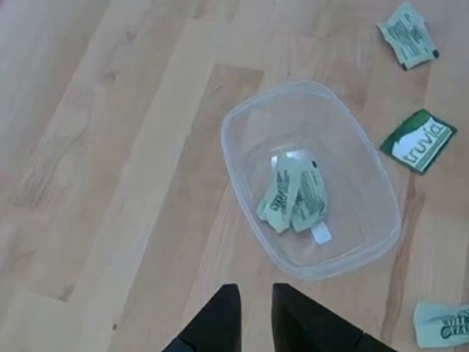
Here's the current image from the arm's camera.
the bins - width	0.121 m
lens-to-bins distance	0.330 m
